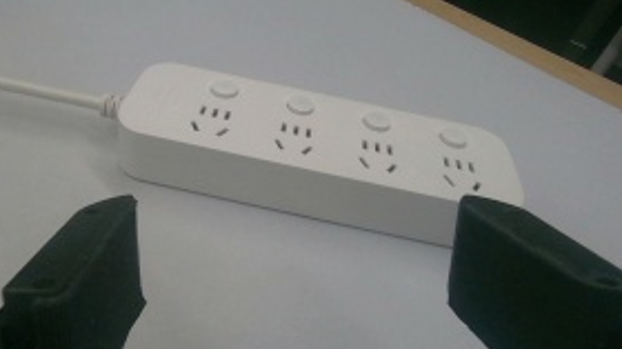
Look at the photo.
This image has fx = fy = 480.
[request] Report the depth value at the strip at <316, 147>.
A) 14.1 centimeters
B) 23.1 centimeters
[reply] B
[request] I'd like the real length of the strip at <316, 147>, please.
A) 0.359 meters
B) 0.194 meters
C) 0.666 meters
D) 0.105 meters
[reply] B
